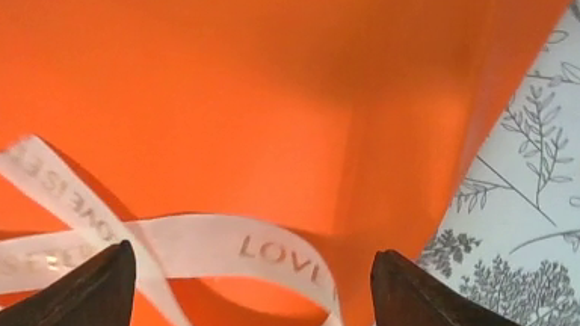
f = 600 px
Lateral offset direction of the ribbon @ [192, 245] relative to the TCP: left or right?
Compared with the jaws, the ribbon @ [192, 245] is off to the left.
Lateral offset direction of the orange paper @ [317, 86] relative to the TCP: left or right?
Compared with the jaws, the orange paper @ [317, 86] is off to the right.
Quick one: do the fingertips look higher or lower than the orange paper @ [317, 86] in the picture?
The fingertips are lower in the picture.
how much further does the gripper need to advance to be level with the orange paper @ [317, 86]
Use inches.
The orange paper @ [317, 86] lies ahead of the gripper tips, along the gripper axis, by 3.0 inches.
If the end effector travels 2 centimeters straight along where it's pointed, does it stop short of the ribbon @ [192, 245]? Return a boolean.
true
